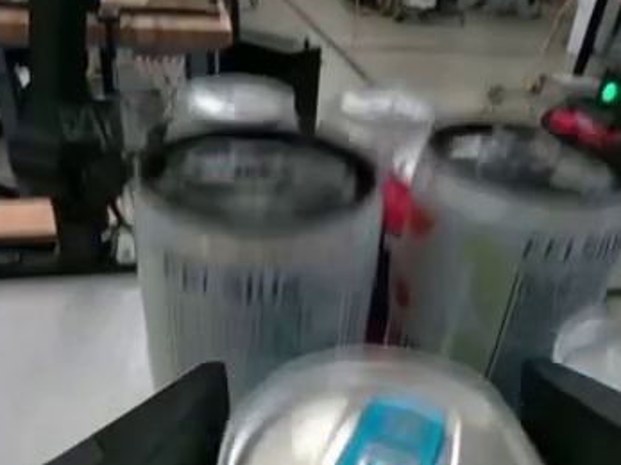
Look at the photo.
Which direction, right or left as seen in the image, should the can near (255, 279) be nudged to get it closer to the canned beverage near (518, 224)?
Right

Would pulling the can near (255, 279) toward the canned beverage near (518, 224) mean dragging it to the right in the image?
Yes

